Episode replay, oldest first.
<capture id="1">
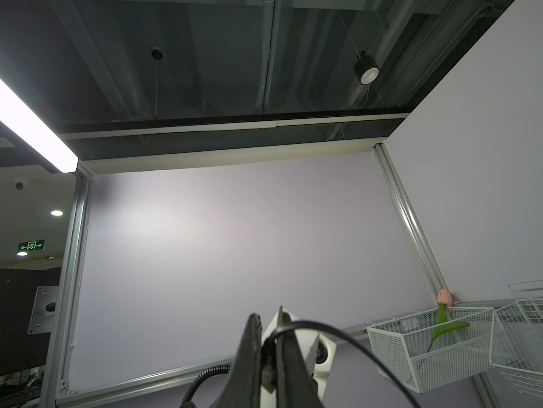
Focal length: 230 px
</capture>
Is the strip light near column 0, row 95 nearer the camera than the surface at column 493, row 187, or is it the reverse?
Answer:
strip light near column 0, row 95
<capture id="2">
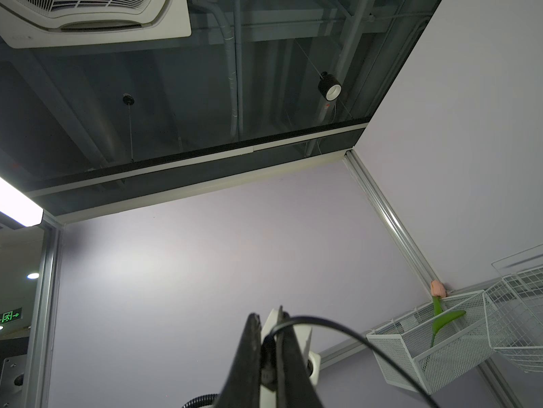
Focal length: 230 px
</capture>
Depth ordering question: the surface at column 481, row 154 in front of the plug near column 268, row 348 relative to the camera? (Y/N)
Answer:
N
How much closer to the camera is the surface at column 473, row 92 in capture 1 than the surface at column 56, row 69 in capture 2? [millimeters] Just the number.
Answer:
1142
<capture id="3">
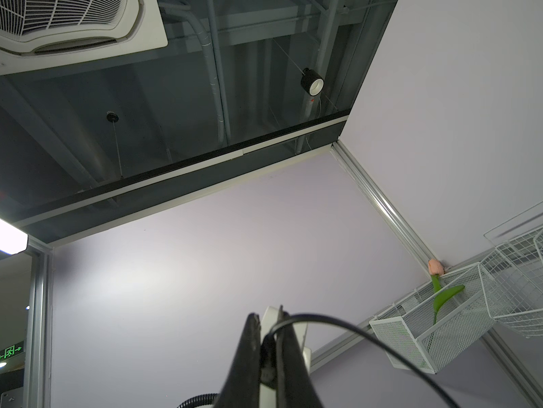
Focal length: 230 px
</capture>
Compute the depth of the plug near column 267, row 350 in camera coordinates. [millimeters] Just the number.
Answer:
84
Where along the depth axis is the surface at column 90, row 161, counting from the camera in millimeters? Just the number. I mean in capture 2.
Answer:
2405
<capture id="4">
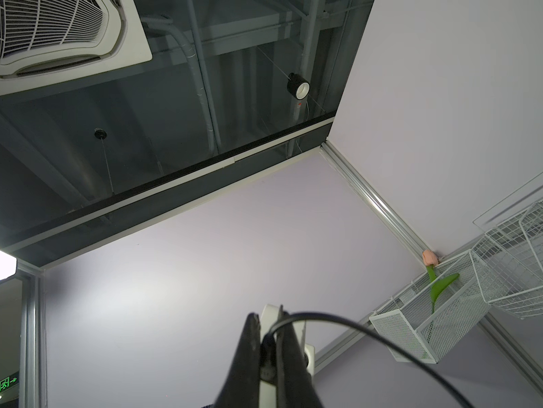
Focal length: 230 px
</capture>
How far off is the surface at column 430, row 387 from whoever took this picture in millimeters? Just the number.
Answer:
562
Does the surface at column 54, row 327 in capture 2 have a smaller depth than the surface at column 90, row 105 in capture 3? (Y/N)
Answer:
Y
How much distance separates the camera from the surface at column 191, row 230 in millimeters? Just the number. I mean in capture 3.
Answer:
726
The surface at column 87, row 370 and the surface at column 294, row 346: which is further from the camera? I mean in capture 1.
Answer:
surface at column 87, row 370
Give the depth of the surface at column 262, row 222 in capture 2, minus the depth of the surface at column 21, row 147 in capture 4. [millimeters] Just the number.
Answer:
-972
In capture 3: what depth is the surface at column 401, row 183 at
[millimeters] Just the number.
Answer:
734
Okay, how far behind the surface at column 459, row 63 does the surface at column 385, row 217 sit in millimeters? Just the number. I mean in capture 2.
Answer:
281
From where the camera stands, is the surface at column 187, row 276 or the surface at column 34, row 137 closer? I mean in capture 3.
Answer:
surface at column 187, row 276
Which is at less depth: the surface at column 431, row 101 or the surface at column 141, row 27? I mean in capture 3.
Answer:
surface at column 431, row 101
